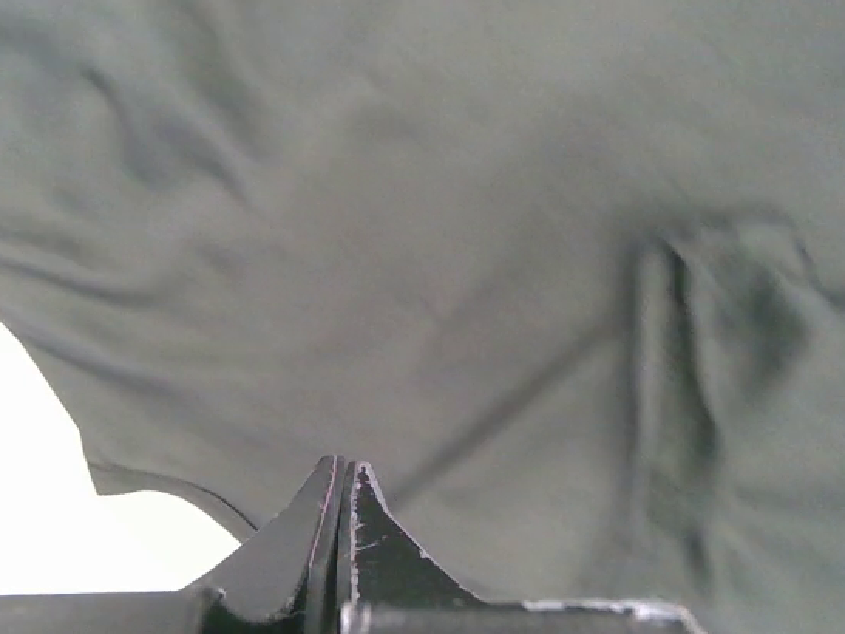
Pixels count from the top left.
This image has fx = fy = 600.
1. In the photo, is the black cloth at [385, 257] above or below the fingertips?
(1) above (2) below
1
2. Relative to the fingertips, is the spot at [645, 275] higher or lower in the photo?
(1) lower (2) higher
2
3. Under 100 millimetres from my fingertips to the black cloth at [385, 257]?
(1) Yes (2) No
1
